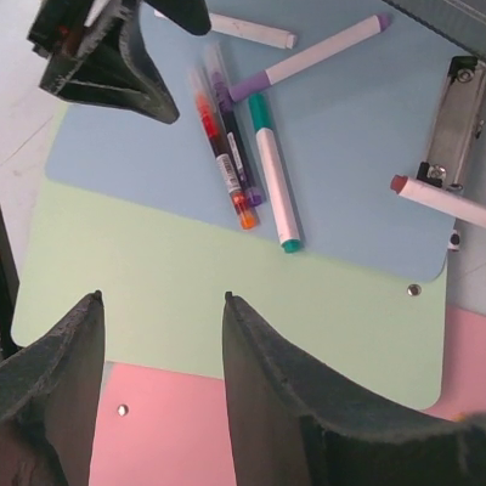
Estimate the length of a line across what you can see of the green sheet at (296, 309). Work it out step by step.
Actual size ≈ 30.8 cm
Edges: (27, 260), (443, 336)
Size in pixels = sqrt((443 - 27)^2 + (336 - 260)^2) = 423 px
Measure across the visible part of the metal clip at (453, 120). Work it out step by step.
Actual size ≈ 2.8 cm
Edges: (437, 116), (481, 129)
Size in pixels = sqrt((481 - 437)^2 + (129 - 116)^2) = 46 px
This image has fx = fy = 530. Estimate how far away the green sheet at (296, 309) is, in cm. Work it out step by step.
Depth = focal length * actual size / size in pixels = 530 * 30.8 / 423 = 38.6 cm
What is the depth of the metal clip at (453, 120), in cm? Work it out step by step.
Depth = focal length * actual size / size in pixels = 530 * 2.8 / 46 = 32.3 cm
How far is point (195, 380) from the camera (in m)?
0.367
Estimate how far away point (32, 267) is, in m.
0.428
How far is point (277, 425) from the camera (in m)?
0.076
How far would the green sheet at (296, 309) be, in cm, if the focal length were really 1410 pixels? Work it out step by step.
Depth = focal length * actual size / size in pixels = 1410 * 30.8 / 423 = 102.7 cm
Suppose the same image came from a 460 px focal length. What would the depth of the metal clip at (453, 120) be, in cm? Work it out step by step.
Depth = focal length * actual size / size in pixels = 460 * 2.8 / 46 = 28.0 cm
